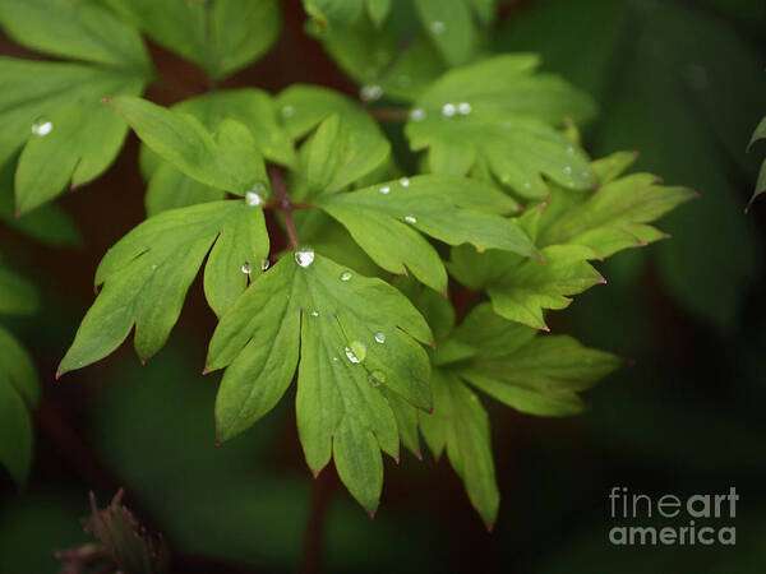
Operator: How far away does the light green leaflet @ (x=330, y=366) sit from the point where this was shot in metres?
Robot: 0.173
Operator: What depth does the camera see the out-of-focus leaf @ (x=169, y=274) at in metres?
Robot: 0.178
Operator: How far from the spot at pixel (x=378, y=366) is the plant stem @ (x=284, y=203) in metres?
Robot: 0.044
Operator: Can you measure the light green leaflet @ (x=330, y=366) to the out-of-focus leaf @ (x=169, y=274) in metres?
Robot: 0.035
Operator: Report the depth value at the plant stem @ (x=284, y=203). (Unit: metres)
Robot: 0.195
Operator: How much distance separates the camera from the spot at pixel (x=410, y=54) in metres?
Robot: 0.243
